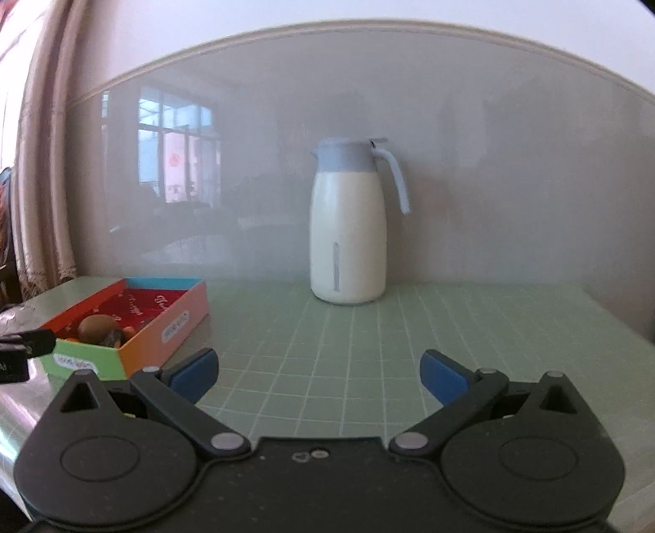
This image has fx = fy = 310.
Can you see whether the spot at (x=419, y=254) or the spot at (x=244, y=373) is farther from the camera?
spot at (x=419, y=254)
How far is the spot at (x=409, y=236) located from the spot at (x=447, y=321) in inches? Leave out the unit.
8.1
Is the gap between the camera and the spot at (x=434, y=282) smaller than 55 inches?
yes
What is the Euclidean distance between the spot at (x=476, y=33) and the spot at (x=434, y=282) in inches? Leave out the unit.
21.5
